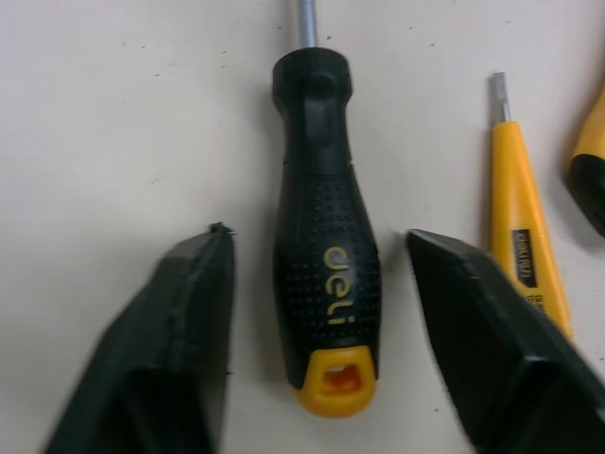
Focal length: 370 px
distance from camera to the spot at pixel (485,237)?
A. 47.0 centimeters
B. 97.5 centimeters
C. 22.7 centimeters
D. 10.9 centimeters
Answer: D.
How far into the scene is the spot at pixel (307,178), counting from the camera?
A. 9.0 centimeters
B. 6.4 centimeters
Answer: A.
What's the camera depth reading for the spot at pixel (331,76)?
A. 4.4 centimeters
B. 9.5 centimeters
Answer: B.
